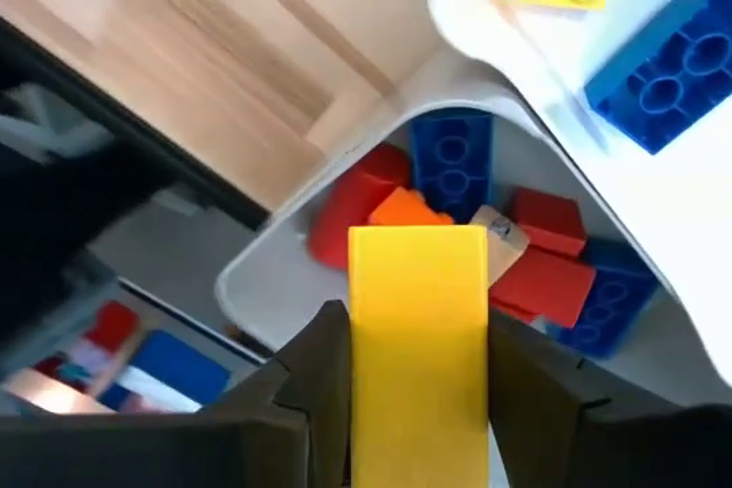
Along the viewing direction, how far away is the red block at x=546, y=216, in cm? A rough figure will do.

19 cm

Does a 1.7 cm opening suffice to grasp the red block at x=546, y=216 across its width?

nope

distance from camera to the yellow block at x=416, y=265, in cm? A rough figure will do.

9 cm

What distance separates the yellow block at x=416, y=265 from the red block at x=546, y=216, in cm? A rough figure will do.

12 cm

